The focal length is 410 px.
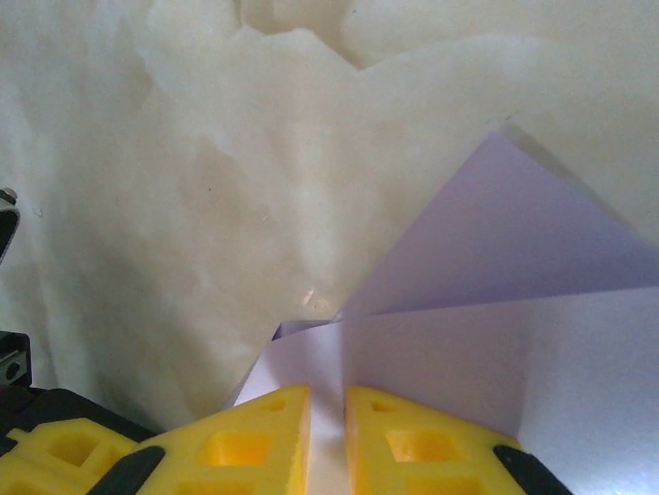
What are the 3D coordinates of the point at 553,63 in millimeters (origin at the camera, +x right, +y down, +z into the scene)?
(37, -31, 67)

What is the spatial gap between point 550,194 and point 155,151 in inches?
3.96

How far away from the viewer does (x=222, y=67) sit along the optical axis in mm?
100

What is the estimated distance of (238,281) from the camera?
0.106 meters

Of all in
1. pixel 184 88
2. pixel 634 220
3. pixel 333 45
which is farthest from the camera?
pixel 184 88

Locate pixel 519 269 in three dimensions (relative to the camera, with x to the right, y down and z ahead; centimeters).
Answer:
(3.3, 0.3, 7.0)

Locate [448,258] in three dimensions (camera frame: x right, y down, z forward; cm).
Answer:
(2.2, 0.1, 7.6)

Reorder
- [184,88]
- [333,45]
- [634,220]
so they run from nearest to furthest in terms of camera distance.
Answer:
[634,220] → [333,45] → [184,88]

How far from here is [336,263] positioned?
3.60 inches

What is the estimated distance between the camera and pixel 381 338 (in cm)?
8.4

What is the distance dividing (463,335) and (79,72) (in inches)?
5.43

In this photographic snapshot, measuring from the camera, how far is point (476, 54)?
7.2 centimetres

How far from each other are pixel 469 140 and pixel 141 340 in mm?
113

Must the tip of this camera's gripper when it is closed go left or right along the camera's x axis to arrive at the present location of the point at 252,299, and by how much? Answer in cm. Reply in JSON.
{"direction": "left", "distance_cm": 2.0}

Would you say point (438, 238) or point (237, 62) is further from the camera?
point (237, 62)

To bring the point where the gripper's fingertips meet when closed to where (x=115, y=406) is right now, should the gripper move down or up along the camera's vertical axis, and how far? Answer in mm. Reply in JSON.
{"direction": "down", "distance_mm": 19}

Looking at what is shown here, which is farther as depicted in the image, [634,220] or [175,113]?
[175,113]

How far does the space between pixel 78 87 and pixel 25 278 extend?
0.269 ft

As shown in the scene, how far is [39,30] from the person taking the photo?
13.5cm

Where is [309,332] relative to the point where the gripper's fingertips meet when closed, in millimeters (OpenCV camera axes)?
(-5, -17, 1)

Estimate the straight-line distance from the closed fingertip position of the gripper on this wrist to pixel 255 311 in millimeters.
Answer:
30

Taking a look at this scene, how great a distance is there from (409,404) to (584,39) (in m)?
0.070

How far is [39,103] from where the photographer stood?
14.1cm

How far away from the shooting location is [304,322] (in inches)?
3.84

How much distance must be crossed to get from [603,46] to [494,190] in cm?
2.7

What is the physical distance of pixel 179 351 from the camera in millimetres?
121

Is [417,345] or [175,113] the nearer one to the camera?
[417,345]
